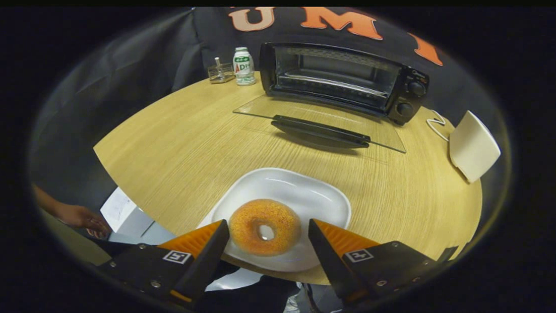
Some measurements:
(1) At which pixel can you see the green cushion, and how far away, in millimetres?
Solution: not found
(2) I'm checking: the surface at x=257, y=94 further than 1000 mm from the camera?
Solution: no
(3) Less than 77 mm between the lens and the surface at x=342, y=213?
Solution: no
